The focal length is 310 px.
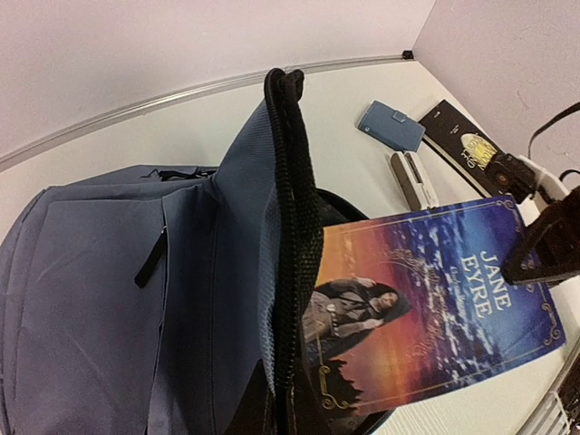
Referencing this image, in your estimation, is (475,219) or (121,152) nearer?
(475,219)

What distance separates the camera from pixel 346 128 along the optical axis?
485mm

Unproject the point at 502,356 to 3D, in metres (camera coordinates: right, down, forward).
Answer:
(0.166, 0.109, 0.173)

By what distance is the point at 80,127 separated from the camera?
0.421 meters

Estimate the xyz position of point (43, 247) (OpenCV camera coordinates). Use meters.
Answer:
(-0.300, 0.045, 0.305)

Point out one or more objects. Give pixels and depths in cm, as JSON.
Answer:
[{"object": "blue case", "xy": [391, 125], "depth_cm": 48.0}, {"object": "black book", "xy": [462, 140], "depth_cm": 50.2}]

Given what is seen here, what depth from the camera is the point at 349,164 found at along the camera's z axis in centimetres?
44.7

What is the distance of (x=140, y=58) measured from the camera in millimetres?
399

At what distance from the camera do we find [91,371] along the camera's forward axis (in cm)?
24.7

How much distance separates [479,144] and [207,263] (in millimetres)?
531

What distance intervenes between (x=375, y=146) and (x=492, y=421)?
457mm

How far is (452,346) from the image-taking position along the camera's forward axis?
0.614 ft

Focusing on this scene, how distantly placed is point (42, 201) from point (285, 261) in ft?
1.387

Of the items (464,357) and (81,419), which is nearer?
(464,357)

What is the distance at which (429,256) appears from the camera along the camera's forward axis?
22.2cm

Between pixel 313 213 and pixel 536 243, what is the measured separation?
23.8 centimetres

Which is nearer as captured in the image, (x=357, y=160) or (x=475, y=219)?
(x=475, y=219)

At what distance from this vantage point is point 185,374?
0.262 m
